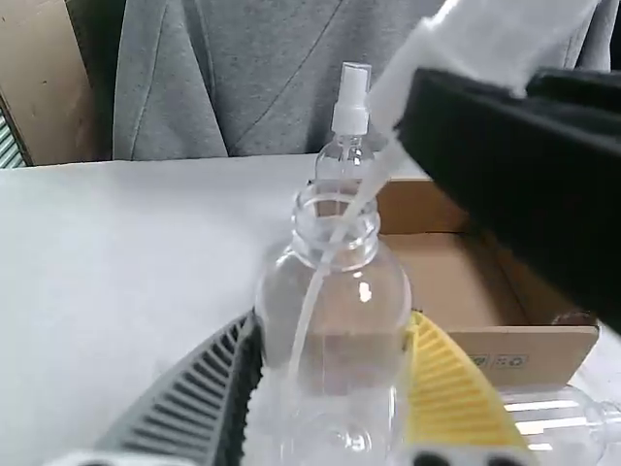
Q1. Depth to the surface at (593, 416), please. Roughly is fine.
A1. Around 0.29 meters

Q2. What's the distance to the surface at (64, 441) from the camera position? Roughly is fine.
A2. Around 0.28 meters

Q3. Tell me the depth offset from the surface at (316, 395) to the surface at (249, 146). Roughly is fine.
A3. Around 0.45 meters

Q4. At what distance from the camera does the surface at (27, 383) appear? Roughly is fine.
A4. Around 0.31 meters

Q5. checking depth order, the surface at (355, 300) or the surface at (245, 43) nearer the camera?
A5. The surface at (355, 300)

Q6. Estimate how far the surface at (64, 441) lies from the surface at (593, 416) in the physical scene. Roughly is fine.
A6. Around 0.34 meters

